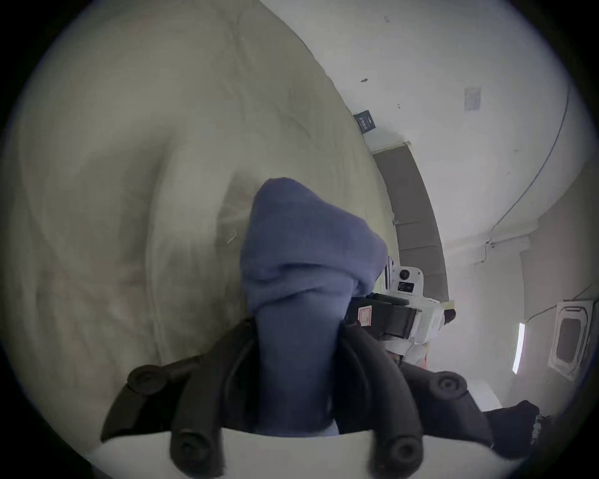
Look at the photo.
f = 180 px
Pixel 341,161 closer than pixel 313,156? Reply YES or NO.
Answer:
NO
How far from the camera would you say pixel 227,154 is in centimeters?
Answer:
Around 9.4 centimeters.
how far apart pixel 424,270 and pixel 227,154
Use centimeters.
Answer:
I'd say 105.1 centimeters.
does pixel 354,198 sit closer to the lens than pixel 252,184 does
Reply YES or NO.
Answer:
NO
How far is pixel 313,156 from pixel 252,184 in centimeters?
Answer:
Looks like 12.2 centimeters.
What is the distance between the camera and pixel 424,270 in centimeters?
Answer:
I'd say 81.3 centimeters.
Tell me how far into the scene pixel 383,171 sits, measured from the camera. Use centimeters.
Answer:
Depth: 110.2 centimeters.
